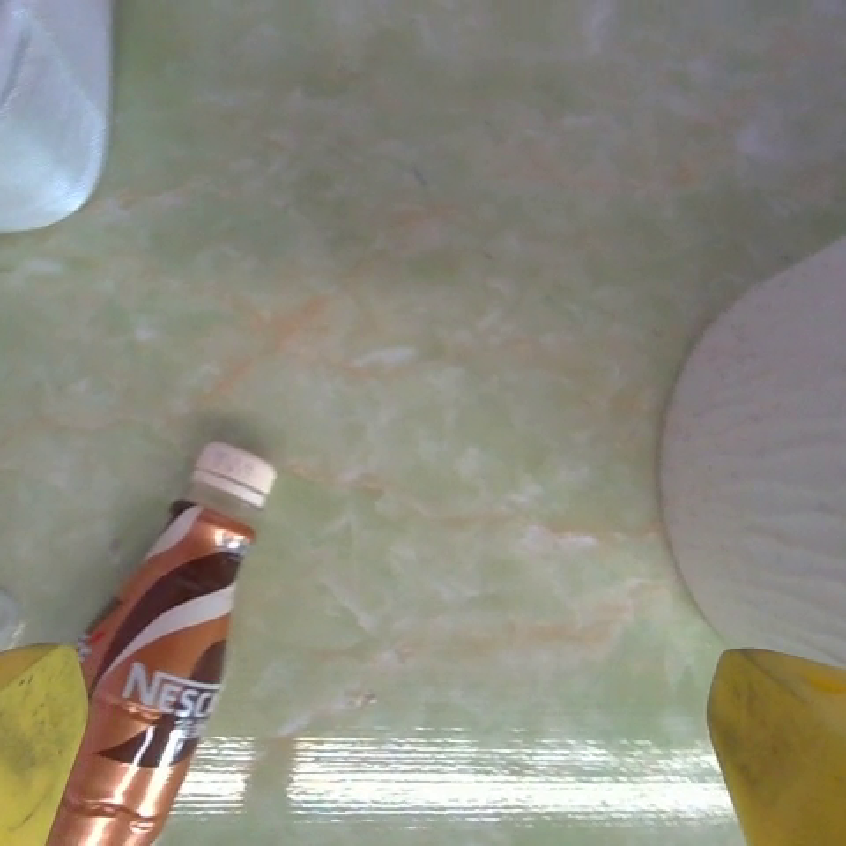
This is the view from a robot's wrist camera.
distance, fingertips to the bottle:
18.5 cm
